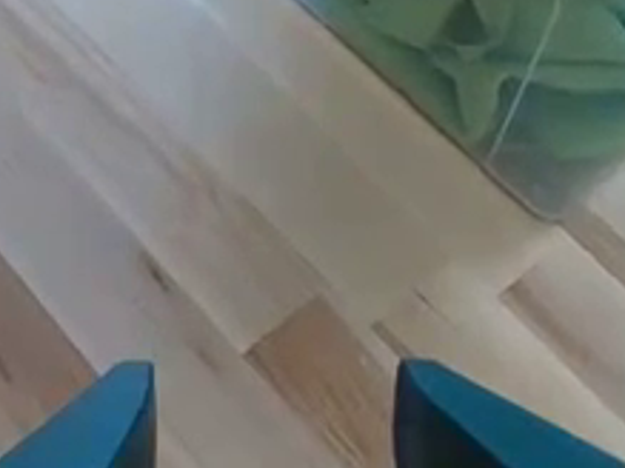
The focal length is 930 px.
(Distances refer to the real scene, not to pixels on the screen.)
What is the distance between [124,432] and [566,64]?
280 mm

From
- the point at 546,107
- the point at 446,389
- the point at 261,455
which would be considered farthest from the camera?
the point at 546,107

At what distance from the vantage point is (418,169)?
0.385 meters

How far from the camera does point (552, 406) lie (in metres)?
0.347

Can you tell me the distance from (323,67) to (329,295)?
0.350 feet

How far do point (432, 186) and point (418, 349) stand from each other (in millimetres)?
71

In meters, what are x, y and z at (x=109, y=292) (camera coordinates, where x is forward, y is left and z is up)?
(0.337, 0.075, -0.022)

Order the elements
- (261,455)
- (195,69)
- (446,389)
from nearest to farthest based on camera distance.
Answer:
(446,389) < (261,455) < (195,69)

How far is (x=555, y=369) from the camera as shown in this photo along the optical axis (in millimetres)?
354

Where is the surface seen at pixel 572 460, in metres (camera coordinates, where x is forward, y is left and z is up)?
(0.081, -0.022, -0.019)

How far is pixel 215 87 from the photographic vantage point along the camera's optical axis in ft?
1.271

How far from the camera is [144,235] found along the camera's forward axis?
35.0 cm

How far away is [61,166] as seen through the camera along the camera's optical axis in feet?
1.174

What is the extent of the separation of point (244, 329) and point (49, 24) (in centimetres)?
16.0

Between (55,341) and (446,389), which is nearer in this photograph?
(446,389)

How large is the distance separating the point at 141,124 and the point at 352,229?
0.313ft

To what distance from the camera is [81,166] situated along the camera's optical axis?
1.179 ft

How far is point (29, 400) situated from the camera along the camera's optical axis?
1.026ft

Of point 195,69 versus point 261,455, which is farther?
point 195,69

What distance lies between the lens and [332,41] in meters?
0.409

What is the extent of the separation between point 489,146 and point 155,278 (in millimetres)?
144

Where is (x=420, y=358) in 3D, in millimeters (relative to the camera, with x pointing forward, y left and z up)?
(347, -39, -46)

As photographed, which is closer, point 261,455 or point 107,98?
point 261,455
